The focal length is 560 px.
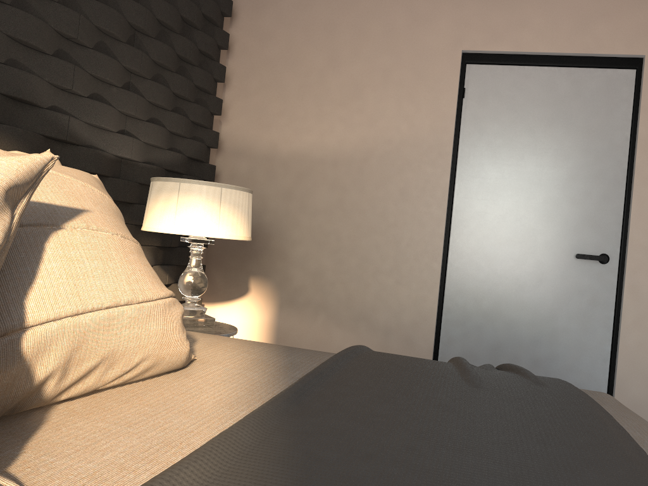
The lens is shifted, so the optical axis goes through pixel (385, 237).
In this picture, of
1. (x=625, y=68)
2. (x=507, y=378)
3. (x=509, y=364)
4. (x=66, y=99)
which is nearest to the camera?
(x=507, y=378)

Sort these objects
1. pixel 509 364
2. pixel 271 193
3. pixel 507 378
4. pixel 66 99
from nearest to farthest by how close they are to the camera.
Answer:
1. pixel 507 378
2. pixel 509 364
3. pixel 66 99
4. pixel 271 193

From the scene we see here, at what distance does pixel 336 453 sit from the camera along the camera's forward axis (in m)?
0.72

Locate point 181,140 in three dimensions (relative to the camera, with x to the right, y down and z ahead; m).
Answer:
(-1.10, -0.52, 3.00)

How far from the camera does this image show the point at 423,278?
3.23m

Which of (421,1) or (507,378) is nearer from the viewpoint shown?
(507,378)

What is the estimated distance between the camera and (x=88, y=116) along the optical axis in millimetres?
2275

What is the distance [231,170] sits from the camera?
349cm

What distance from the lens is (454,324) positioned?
10.6ft

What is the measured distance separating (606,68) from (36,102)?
278cm

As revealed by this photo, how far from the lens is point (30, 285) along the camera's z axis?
78 centimetres

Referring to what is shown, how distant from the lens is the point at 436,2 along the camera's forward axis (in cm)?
327

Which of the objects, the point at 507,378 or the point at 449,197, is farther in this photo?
the point at 449,197

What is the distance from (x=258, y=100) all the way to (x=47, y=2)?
4.93ft

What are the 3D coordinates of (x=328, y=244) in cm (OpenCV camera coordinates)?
(-34, 4, 335)

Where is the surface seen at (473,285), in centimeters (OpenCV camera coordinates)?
(51, 28, 323)

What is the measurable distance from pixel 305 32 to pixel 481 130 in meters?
1.24

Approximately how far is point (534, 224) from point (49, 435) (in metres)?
2.78

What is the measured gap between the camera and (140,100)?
257cm

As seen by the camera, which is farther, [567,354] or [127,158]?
[567,354]

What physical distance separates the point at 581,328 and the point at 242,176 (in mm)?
2205

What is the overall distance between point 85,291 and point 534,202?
2684 millimetres

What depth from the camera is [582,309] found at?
3.11 m
